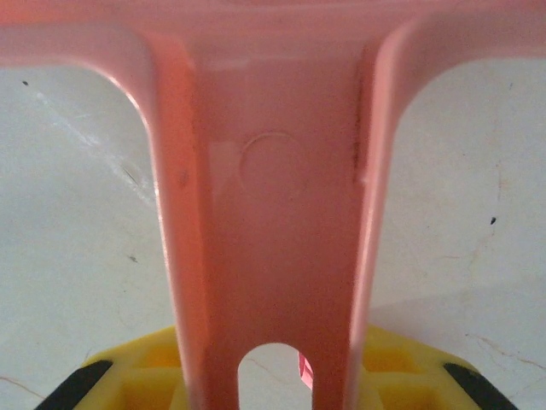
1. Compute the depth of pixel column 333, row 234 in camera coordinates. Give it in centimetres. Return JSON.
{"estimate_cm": 5.3}
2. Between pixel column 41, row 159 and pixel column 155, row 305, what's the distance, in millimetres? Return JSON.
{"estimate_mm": 60}
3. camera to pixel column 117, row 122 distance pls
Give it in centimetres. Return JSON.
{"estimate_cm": 9.7}
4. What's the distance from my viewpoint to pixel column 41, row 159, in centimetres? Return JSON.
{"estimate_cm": 10.1}
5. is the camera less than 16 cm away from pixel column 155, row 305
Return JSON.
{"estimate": true}
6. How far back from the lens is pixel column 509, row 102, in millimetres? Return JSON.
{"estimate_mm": 97}
